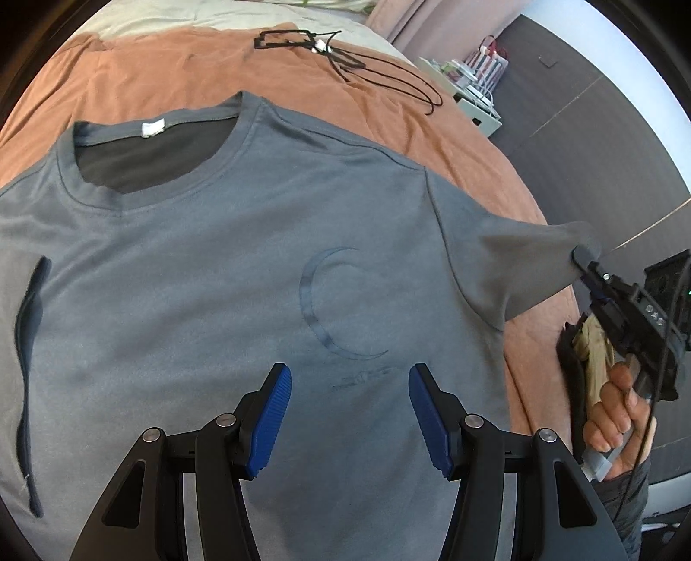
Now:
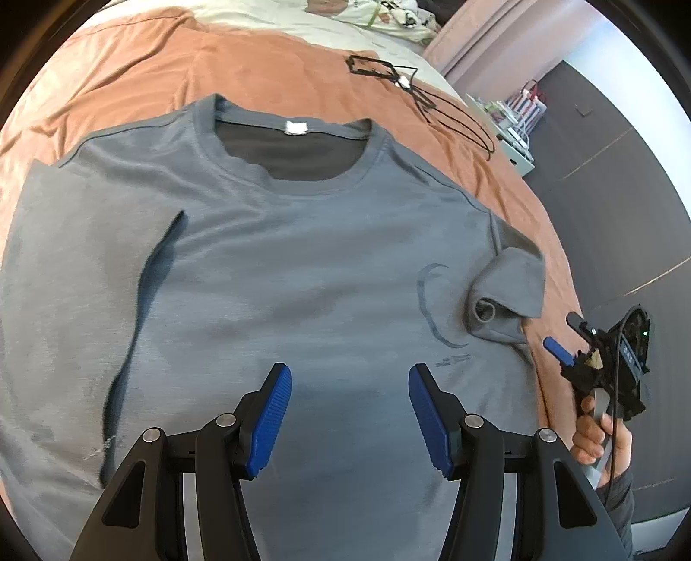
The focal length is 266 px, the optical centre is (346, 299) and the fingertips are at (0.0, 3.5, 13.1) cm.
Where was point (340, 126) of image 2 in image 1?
[211, 109]
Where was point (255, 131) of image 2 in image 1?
[113, 146]
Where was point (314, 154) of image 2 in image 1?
[171, 151]
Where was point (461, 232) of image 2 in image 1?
[381, 200]
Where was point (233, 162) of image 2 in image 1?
[86, 189]
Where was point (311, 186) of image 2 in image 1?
[162, 190]
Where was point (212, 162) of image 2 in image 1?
[69, 195]
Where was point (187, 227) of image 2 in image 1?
[50, 273]
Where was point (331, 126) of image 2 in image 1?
[199, 112]
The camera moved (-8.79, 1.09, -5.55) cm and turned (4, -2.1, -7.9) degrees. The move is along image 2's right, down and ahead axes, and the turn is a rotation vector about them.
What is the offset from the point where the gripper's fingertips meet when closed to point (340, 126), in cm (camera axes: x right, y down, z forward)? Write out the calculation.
Same point in image 1: (211, 109)
Lens distortion: too large to triangulate
Depth ~ 24.6 cm
Right of the camera ~ -0.7 cm
Down from the camera ~ -18.9 cm
Offset = (right, down, depth) - fingertips = (-0.7, -18.9, 24.6) - (0.0, 3.5, 13.1) = (-0.7, -22.4, 11.5) cm
If I closed now, would that point be between the fingertips? no
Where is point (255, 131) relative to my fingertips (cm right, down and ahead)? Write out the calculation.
Same point in image 1: (113, 146)
Lens distortion: too large to triangulate
Depth ~ 20.0 cm
Right of the camera ~ -8.5 cm
Down from the camera ~ -15.5 cm
Offset = (right, down, depth) - fingertips = (-8.5, -15.5, 20.0) - (0.0, 3.5, 13.1) = (-8.5, -19.0, 6.9) cm
If I closed now, would that point be between the fingertips? no
